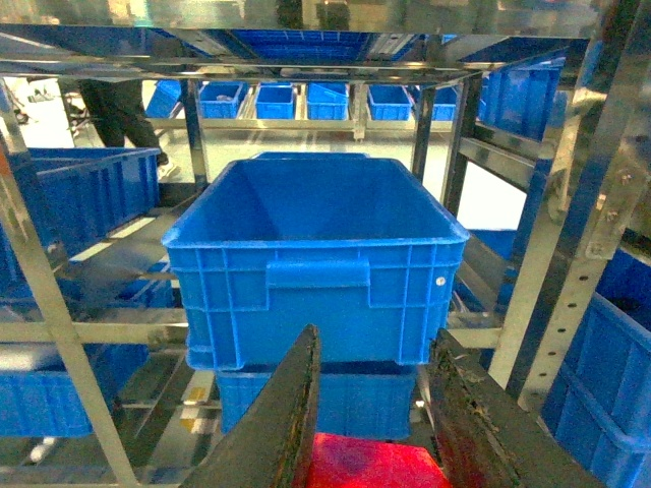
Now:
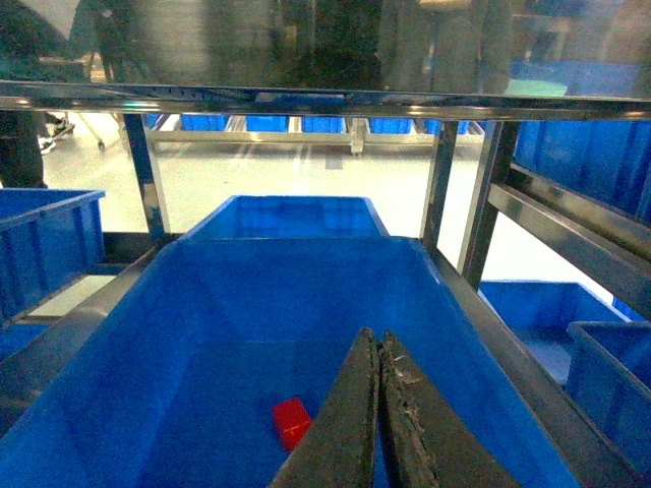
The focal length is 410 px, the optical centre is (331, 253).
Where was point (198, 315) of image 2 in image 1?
[250, 212]
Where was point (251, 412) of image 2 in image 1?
hidden
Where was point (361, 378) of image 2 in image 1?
on the gripper
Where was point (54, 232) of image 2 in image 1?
[129, 174]
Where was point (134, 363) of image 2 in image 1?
[224, 215]
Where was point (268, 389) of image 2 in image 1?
hidden
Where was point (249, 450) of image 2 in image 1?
hidden
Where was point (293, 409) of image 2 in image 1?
hidden
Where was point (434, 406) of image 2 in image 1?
on the gripper
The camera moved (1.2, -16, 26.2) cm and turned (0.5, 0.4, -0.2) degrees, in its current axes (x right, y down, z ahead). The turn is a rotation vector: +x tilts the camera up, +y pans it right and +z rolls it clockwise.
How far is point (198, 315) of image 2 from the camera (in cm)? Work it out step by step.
Match in image 1: (250, 212)
Lens distortion: small
With the camera's turn undone = (250, 212) rotated by (-0.5, -0.4, 0.2) degrees = (247, 215)
Disparity in y = 215 - 315 = -100 px
Pixels from centre = 215 - 253 = -38 px
Depth = (focal length · move down - pixels from centre · move ahead) / disparity = (410 · (-16) - (-38) · 26.2) / (-100) = (-6560 - (-995.6)) / (-100) = -5564.4 / (-100) = 55.6 cm
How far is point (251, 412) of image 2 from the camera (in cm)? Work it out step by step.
Match in image 1: hidden, so can't triangulate
Depth by eye ≈ 47.8 cm
